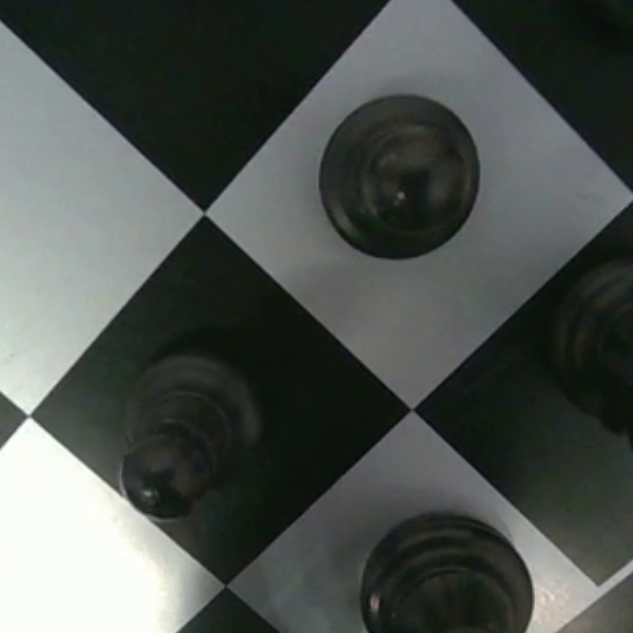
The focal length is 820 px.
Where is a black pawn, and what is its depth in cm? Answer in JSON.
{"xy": [403, 160], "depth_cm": 6.5}
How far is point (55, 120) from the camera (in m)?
0.086
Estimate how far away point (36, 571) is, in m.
0.104
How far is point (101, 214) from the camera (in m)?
0.089
